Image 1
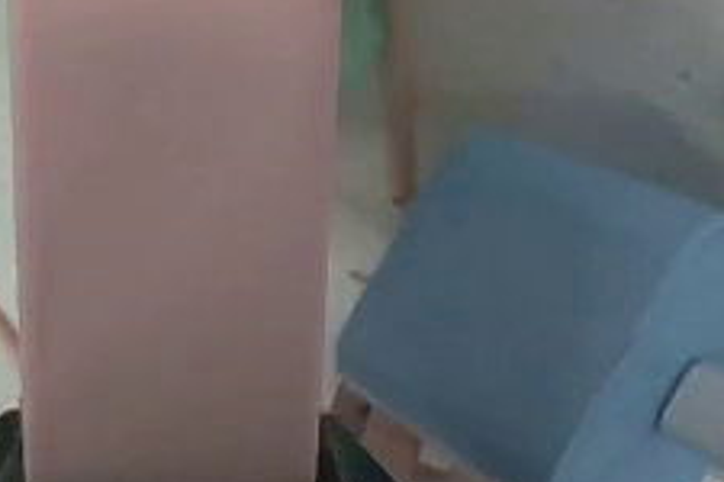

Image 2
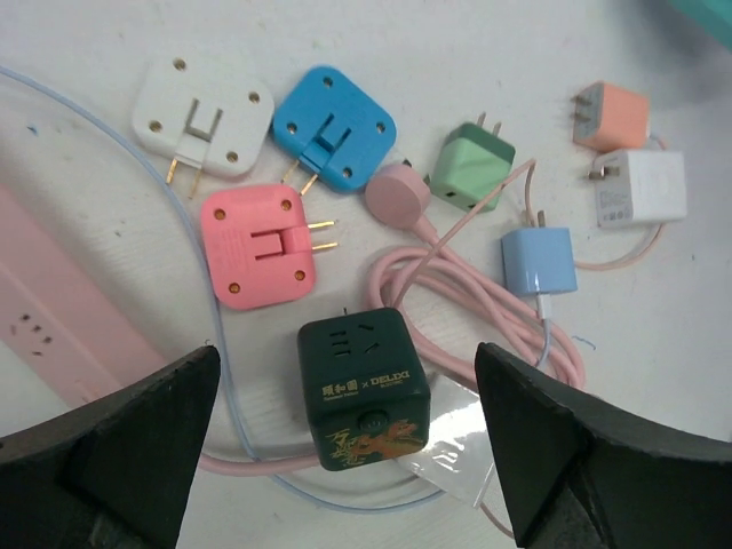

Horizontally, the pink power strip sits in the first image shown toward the left.
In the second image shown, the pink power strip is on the left.
